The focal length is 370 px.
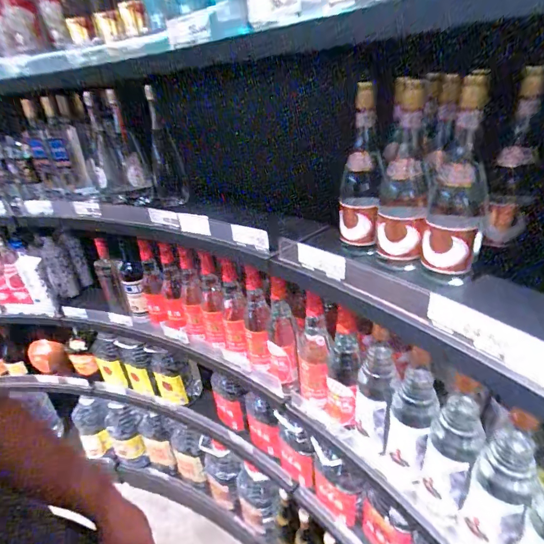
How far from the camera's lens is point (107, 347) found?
1.168 metres

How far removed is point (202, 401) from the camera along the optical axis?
118.7 centimetres

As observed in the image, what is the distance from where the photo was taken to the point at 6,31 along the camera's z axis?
791 millimetres

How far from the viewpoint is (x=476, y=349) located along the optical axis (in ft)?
1.316

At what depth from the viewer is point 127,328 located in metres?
1.077

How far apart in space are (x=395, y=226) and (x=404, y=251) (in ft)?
0.142

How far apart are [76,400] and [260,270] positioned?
104.1cm

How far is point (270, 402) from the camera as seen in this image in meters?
0.849

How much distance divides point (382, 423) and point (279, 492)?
1.773 feet

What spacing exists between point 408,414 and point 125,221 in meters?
0.730

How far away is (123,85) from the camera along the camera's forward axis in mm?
764

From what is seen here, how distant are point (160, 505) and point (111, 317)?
777 millimetres

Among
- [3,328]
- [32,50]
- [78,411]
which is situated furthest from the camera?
[78,411]

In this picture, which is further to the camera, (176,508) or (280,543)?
(176,508)

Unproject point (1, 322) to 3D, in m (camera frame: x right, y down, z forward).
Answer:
(-0.899, 0.167, 1.195)

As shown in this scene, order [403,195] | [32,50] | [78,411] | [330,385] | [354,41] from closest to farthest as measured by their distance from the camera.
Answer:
1. [354,41]
2. [403,195]
3. [330,385]
4. [32,50]
5. [78,411]

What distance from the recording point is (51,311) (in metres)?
1.115

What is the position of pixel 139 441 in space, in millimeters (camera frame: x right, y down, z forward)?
(-481, 617, 1312)

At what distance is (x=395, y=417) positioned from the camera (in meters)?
0.569

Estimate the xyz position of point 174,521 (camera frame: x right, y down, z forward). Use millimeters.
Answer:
(-349, 895, 1294)

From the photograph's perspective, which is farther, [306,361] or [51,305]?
[51,305]

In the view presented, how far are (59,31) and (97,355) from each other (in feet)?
2.968

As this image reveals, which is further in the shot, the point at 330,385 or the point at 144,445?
the point at 144,445
